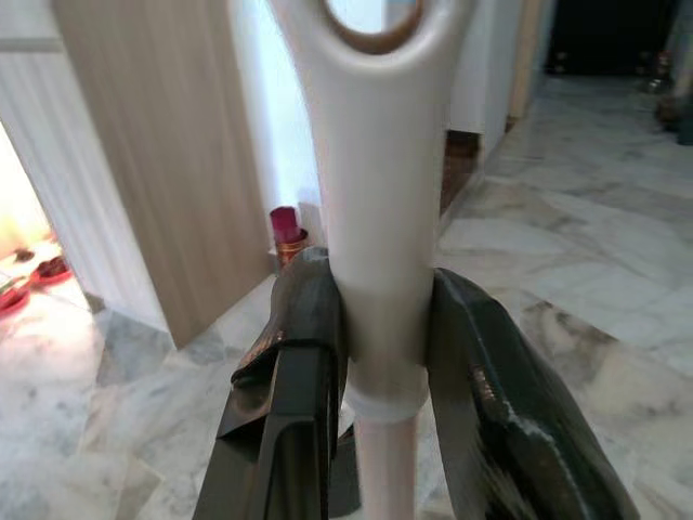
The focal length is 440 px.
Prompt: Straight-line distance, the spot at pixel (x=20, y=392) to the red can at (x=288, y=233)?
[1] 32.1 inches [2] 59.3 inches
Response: 1

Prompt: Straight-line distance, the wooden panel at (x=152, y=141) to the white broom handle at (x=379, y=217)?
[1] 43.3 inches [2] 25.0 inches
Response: 1

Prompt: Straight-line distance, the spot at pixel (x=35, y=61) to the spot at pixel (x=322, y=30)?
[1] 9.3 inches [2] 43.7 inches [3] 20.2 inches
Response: 2

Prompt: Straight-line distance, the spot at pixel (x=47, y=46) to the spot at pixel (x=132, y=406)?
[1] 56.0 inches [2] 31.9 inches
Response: 2

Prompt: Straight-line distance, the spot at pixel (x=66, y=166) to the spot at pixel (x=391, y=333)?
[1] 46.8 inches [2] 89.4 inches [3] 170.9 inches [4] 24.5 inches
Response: 1

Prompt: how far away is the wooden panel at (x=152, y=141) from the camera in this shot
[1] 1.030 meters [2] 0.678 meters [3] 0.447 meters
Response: 1

